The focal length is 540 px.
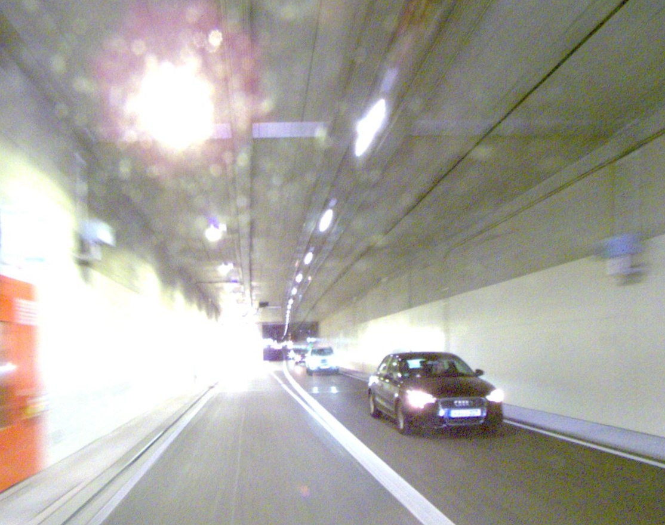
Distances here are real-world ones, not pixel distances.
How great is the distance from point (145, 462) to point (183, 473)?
1110 millimetres

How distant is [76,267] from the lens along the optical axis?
8.09m

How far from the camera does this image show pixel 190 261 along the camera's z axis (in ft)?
65.8

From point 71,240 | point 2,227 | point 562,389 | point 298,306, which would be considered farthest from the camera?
point 298,306

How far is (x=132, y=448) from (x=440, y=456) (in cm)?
514

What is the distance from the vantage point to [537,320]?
40.6 feet

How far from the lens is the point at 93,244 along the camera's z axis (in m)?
8.10

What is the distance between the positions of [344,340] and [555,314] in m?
32.4

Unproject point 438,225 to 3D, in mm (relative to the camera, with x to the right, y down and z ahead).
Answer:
(2834, -935, 16081)

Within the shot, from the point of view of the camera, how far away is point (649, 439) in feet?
28.1

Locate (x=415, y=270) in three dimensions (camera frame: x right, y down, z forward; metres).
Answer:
(3.08, 0.39, 21.87)

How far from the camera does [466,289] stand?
16519 mm

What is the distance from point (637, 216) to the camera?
944cm

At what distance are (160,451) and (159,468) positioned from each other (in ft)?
4.48

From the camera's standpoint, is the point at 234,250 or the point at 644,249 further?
the point at 234,250

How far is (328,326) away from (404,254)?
38.2m

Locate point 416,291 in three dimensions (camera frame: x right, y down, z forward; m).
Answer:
(3.13, 1.19, 21.76)

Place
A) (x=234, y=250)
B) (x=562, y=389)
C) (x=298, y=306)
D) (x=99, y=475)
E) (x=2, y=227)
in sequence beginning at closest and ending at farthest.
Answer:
(x=2, y=227) → (x=99, y=475) → (x=562, y=389) → (x=234, y=250) → (x=298, y=306)

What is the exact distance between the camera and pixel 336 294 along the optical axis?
117 feet

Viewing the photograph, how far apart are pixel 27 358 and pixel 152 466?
2524mm

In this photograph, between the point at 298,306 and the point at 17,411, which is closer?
the point at 17,411

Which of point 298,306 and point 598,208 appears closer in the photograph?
point 598,208

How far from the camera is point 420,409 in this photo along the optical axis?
948cm
